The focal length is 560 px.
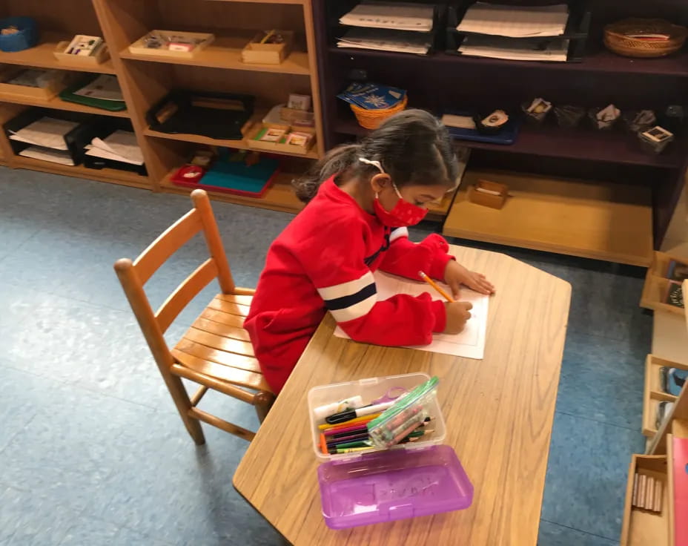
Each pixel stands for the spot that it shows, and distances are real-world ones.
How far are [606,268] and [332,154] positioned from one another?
4.62ft

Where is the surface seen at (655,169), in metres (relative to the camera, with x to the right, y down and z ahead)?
(1.30, -0.43, 2.35)

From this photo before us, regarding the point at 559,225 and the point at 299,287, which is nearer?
the point at 299,287

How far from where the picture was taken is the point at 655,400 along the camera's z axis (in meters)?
1.63

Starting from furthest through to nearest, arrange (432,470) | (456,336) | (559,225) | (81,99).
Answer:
(81,99), (559,225), (456,336), (432,470)

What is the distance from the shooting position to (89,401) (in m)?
1.86

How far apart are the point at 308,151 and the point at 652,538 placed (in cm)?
183

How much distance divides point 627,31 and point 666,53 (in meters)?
0.15

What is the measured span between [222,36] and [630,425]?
2188mm

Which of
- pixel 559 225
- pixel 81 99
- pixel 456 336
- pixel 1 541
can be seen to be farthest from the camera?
pixel 81 99

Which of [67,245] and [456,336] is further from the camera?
[67,245]

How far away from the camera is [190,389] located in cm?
188

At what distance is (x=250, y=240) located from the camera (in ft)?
8.05

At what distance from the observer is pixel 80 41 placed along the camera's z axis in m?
2.55

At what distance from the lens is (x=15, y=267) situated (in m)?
2.38

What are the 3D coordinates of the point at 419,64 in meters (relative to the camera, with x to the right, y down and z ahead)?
(0.31, -0.86, 2.33)

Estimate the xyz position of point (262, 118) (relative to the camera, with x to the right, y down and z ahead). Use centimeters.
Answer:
(-38, -72, 263)

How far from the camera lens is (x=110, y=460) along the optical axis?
1.69 m

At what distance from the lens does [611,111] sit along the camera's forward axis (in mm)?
2121

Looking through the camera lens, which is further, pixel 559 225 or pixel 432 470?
pixel 559 225

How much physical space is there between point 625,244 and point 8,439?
7.39 feet

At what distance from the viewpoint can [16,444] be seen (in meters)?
1.75

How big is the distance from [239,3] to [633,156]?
1723mm
